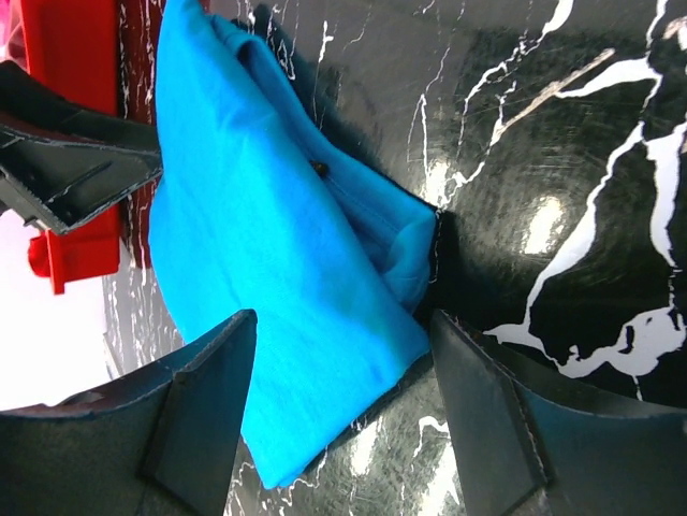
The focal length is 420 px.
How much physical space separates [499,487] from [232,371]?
72 millimetres

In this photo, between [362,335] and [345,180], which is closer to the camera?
[362,335]

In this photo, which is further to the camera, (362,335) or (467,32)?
(362,335)

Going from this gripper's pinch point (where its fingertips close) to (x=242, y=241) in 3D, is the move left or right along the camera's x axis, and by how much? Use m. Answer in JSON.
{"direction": "left", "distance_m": 0.049}

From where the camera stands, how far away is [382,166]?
0.163 meters

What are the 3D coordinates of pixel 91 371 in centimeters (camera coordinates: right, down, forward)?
(-55.7, 23.6, 90.5)

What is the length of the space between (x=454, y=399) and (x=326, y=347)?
6.5 cm

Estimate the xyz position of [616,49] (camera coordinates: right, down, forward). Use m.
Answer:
(0.063, -0.050, 0.098)

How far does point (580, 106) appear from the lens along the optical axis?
10.5cm

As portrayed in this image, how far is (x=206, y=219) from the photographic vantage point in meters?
0.229

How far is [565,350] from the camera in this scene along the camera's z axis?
0.118 metres

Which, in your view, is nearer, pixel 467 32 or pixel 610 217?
pixel 610 217

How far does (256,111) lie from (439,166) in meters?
0.088

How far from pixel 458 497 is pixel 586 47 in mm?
153

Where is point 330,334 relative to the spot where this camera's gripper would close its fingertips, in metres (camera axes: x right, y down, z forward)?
(-0.005, 0.009, 0.017)

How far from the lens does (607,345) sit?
0.358 feet

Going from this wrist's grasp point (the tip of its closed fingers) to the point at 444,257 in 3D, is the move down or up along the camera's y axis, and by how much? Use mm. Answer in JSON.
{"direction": "up", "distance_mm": 21}

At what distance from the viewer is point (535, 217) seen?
119 millimetres

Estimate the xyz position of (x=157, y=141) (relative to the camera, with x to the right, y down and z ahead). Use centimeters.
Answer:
(-15.4, -9.8, 33.7)

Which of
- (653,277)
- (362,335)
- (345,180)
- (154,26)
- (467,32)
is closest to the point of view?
(653,277)

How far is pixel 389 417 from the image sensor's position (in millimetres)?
183

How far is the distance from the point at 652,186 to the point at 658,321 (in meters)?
0.032

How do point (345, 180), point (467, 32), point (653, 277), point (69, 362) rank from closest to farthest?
point (653, 277) → point (467, 32) → point (345, 180) → point (69, 362)

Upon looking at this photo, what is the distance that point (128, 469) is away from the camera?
6.3 centimetres

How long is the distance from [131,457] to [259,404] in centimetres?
17.1

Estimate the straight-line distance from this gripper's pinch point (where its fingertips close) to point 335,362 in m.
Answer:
0.030

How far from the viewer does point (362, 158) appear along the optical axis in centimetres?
17.1
